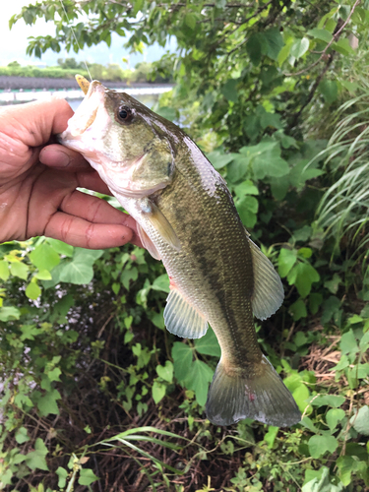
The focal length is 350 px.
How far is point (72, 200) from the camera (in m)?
0.33
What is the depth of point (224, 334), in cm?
28.2
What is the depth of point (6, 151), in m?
0.26
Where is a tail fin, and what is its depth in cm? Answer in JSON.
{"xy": [251, 398], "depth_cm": 28.5}
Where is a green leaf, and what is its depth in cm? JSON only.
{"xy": [77, 267], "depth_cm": 36.7}
